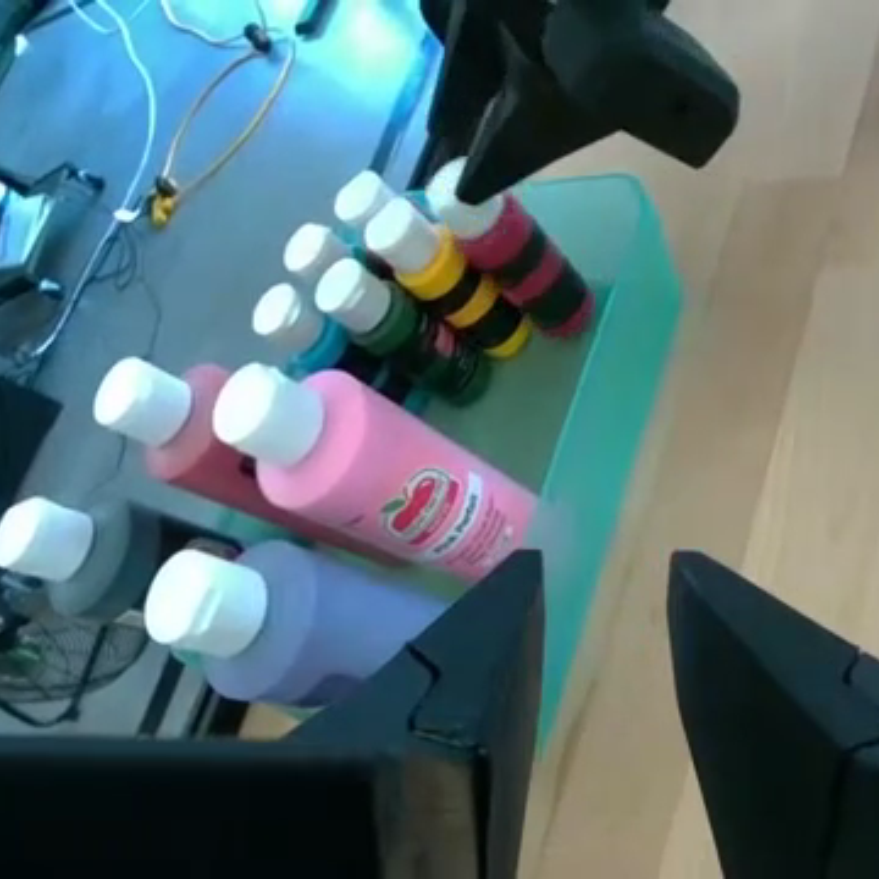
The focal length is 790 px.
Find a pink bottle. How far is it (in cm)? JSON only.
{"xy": [362, 472], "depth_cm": 25.5}
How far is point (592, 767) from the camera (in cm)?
31.2
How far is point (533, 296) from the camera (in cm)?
37.0
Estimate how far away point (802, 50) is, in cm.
39.4
